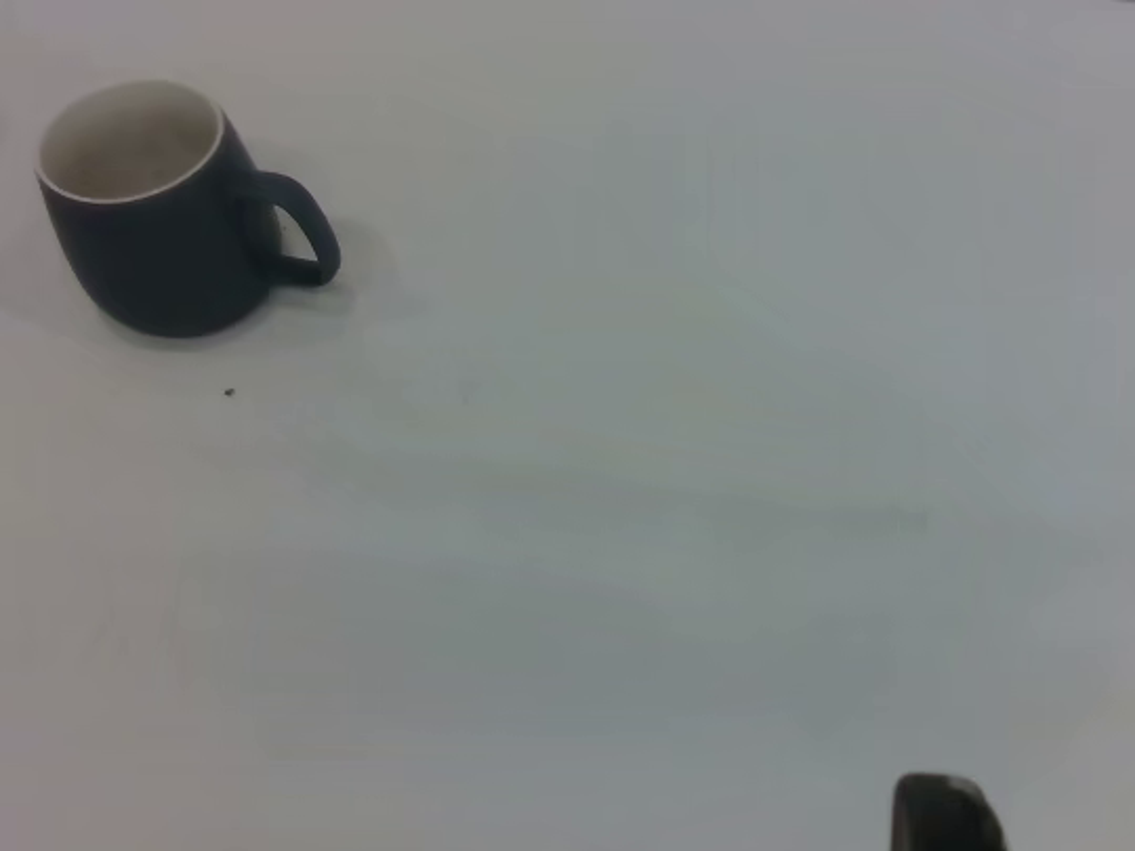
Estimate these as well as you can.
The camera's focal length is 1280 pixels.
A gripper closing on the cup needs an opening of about 9.0 cm.
